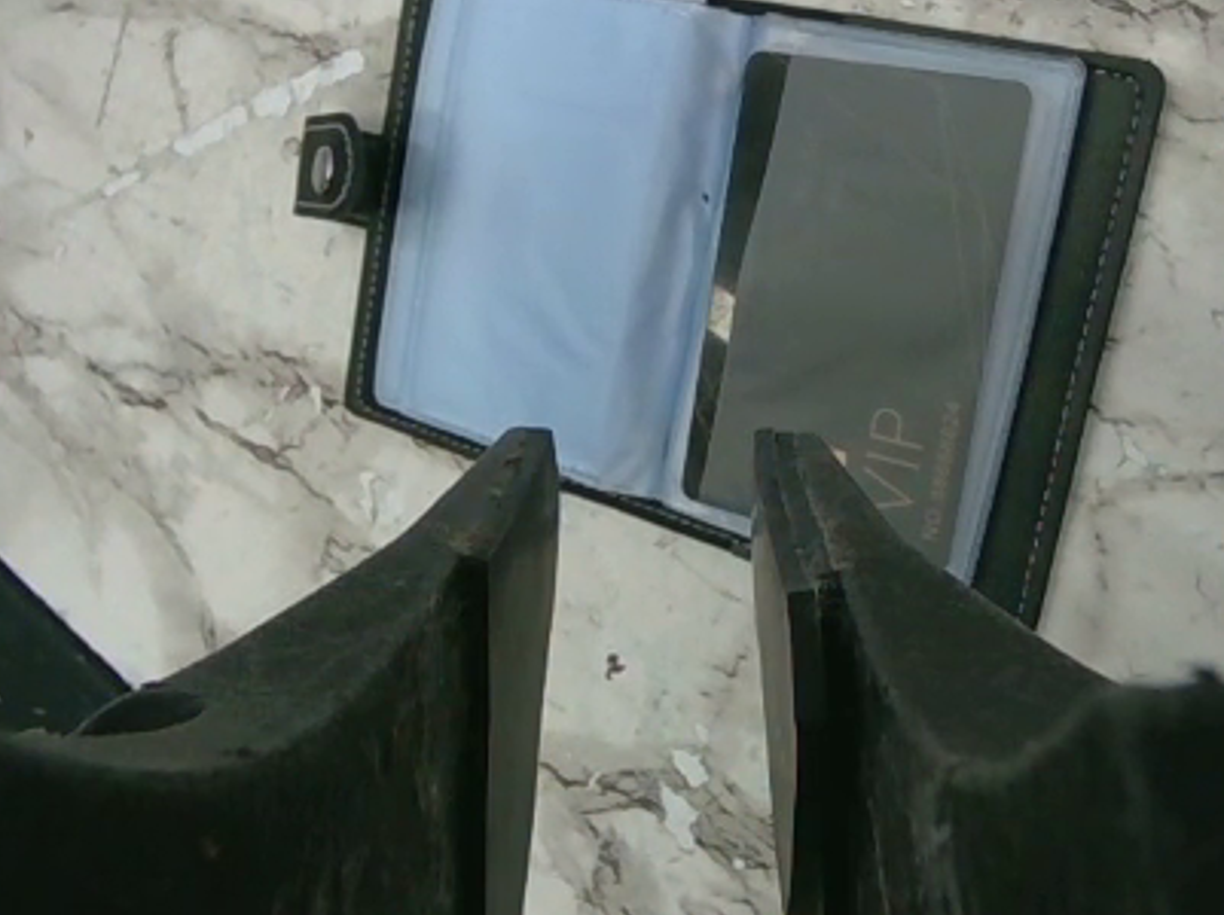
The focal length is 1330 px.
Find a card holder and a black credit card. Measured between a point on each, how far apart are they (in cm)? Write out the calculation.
Card holder: at (740, 215), depth ≈ 24.4 cm
Black credit card: at (874, 175), depth ≈ 23.2 cm
Difference across the image ≈ 2.4 cm
Depth difference = 24.4 − 23.2 = 1.2 cm
Total distance = √(difference across the image² + depth difference²) = √(2.4² + 1.2²) = 2.7 cm
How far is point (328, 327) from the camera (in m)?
0.303
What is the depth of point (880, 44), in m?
0.236
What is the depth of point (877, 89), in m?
0.232
